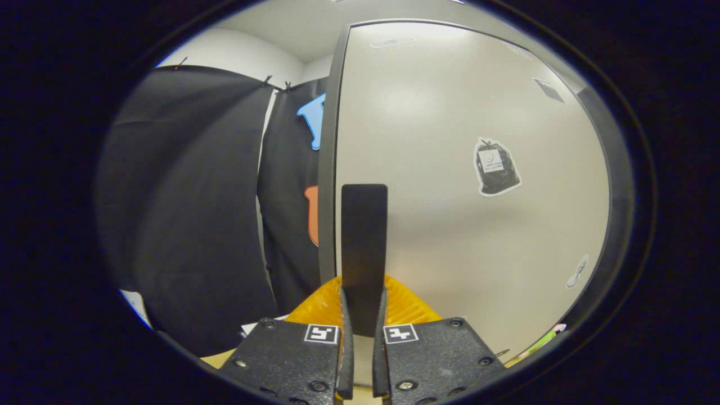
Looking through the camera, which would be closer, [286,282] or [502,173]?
[502,173]

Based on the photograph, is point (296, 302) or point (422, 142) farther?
point (296, 302)

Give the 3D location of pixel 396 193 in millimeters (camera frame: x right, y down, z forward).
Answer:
(26, -11, 132)

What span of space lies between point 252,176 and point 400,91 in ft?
2.380

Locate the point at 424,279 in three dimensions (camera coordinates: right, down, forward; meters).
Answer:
(0.049, 0.064, 0.123)

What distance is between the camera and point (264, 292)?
0.686 m

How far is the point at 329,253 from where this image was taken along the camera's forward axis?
14.6 cm

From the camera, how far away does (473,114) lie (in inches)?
4.36

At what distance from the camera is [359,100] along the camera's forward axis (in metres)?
0.143

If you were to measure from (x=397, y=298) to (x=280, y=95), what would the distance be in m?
1.069

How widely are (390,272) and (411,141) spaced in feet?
0.383

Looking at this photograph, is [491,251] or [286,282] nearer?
[491,251]

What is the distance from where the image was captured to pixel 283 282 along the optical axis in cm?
76.5

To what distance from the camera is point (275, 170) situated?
71.4 cm

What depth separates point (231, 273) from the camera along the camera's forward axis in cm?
58.8

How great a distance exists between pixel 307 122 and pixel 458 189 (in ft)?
2.667

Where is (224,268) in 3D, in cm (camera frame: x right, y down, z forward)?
(-60.2, 30.6, 58.0)

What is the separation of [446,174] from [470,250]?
0.066m

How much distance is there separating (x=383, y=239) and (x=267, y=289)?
871mm

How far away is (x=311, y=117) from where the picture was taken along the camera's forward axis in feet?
2.386

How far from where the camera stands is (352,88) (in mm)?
145
